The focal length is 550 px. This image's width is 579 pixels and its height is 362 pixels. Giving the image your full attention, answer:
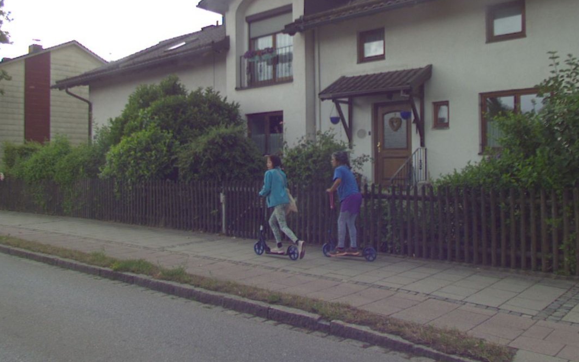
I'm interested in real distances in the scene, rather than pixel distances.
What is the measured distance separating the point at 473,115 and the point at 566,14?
2.49 metres

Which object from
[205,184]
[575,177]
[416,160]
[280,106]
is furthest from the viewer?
[280,106]

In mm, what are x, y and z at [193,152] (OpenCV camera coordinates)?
(-1967, -570, 11079)

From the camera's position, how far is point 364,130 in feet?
44.2

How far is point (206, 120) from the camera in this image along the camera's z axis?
45.4 ft

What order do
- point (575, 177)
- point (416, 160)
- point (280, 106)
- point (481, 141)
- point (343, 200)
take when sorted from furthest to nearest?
point (280, 106) → point (416, 160) → point (481, 141) → point (343, 200) → point (575, 177)

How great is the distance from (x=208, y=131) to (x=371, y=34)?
4.65m

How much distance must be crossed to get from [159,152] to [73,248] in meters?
3.51

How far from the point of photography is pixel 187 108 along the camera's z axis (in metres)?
14.0

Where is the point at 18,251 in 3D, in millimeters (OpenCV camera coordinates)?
(-4504, 1130, 8963)

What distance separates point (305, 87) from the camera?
1417 cm

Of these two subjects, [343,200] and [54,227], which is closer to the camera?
[343,200]

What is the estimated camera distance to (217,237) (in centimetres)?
1030

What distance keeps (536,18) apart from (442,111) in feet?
8.78

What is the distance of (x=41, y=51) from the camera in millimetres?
30440

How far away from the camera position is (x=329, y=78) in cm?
1414

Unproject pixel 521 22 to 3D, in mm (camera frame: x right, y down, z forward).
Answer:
(4736, -3164, 11326)

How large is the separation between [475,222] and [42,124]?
28799mm

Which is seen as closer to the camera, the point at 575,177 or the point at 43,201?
the point at 575,177

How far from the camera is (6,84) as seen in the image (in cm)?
2925

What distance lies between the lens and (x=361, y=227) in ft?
25.3

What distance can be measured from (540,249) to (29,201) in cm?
1356

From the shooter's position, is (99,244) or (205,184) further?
(205,184)
